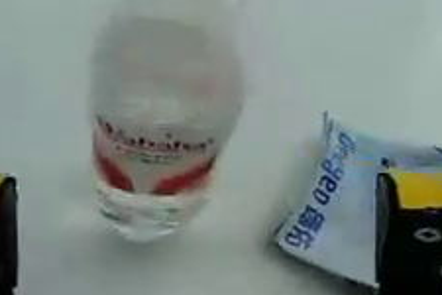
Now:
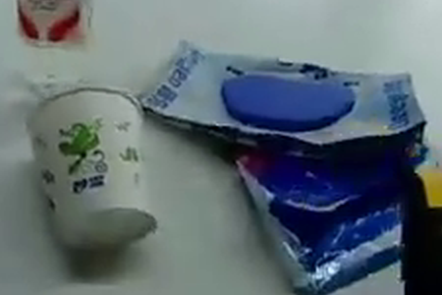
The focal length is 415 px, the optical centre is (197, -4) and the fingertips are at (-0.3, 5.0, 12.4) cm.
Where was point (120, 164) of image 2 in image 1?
out of view
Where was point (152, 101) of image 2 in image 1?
[293, 236]
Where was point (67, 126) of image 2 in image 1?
out of view
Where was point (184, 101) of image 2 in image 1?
[331, 226]
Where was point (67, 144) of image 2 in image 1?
out of view
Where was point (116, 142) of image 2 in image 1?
out of view
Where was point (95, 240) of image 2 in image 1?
out of view
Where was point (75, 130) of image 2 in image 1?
out of view
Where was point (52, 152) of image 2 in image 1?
out of view
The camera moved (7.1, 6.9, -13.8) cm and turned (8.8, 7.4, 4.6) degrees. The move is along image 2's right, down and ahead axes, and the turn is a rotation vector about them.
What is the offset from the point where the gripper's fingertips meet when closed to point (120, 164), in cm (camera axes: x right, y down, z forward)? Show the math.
In image 1: out of view, so can't triangulate
Depth ≈ 19.7 cm
Right of the camera ≈ -3.9 cm
Down from the camera ≈ 8.5 cm
From the fingertips = (right, down, depth) - fingertips = (-3.9, 8.5, 19.7) - (-0.3, 5.0, 12.4) = (-3.6, 3.5, 7.3) cm
If I closed now, would that point be between the fingertips? no
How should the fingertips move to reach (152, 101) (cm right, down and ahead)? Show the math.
In image 1: (293, 236)
Lens distortion: too large to triangulate
Depth ≈ 31.1 cm
Right of the camera ≈ -3.5 cm
Down from the camera ≈ 8.0 cm
From the fingertips = (right, down, depth) - fingertips = (-3.5, 8.0, 31.1) - (-0.3, 5.0, 12.4) = (-3.2, 3.0, 18.7) cm
If I closed now, would that point be between the fingertips? no
